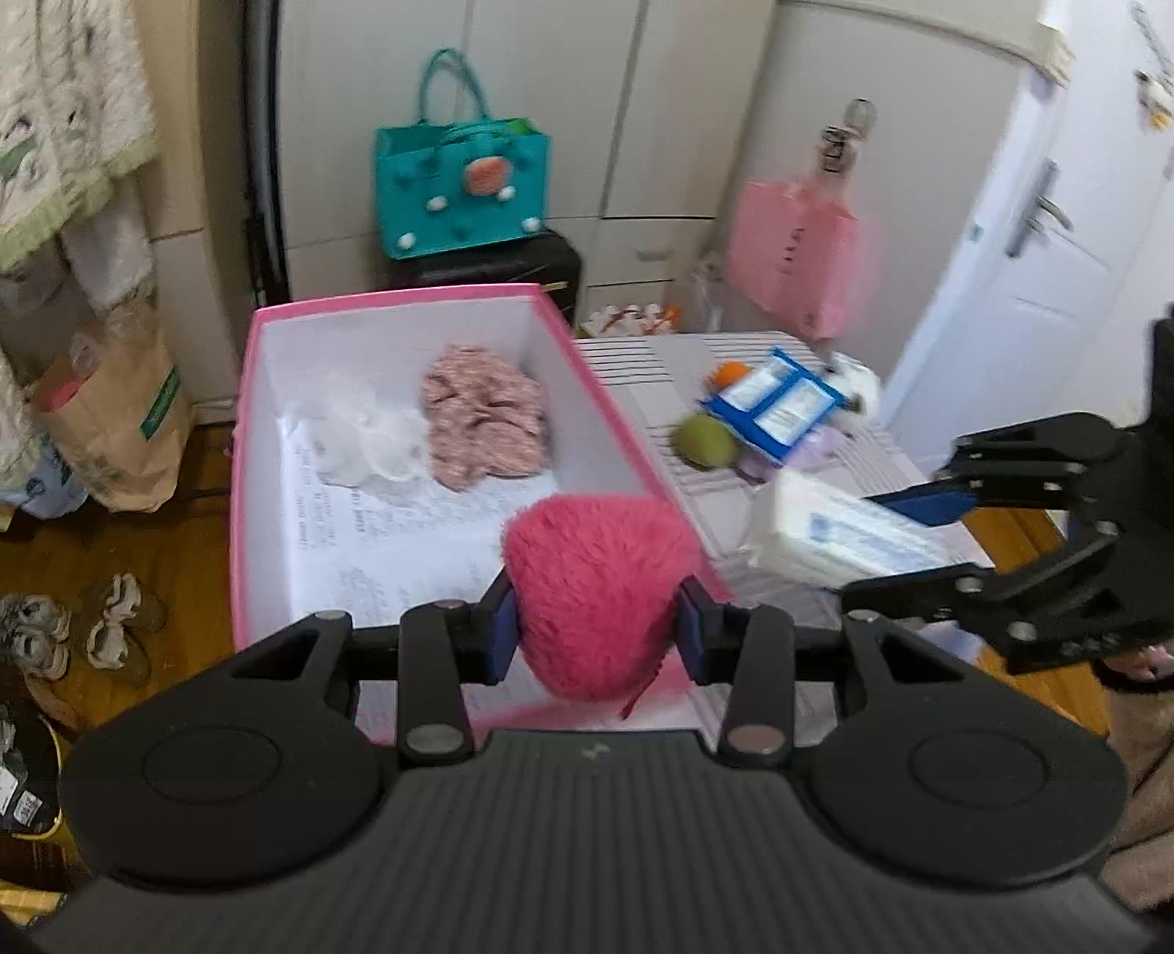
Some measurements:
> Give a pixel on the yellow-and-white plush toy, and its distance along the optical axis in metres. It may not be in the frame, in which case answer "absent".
absent
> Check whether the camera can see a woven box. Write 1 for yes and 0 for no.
0
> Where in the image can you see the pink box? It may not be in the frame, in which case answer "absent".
(246, 440)
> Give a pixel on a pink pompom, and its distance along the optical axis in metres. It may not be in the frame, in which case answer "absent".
(598, 587), 0.128 m
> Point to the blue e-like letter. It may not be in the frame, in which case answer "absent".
absent
